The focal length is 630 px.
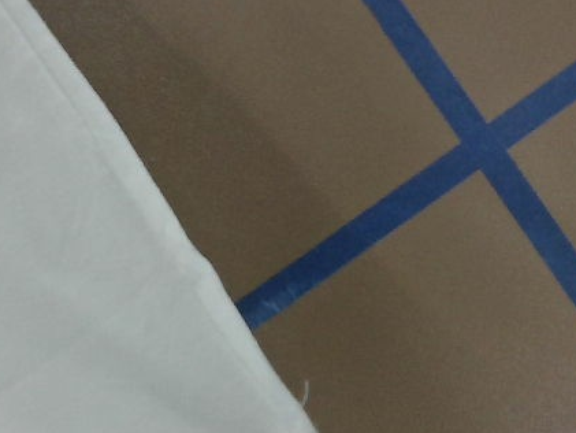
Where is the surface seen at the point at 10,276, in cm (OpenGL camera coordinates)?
(-8.1, -1.7, -18.3)

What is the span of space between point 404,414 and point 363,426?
0.043ft

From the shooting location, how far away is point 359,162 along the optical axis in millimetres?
195

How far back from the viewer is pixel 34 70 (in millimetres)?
183

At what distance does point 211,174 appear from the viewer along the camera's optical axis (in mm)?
193

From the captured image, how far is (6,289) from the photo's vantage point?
0.602 ft

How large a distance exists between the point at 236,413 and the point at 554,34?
0.491 ft

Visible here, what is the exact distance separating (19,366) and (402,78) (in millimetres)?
143

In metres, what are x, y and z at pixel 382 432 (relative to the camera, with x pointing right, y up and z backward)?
(0.029, -0.065, -0.198)

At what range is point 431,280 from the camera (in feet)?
0.648

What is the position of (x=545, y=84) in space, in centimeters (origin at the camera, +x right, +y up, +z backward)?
(8.0, 4.1, -19.8)

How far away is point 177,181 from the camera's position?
7.60 inches

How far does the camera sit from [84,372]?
0.184 meters

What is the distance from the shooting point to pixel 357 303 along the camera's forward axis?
0.197 m

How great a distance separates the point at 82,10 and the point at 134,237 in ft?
0.239

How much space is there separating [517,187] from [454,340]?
5.1cm

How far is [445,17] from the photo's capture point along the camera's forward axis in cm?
19.5
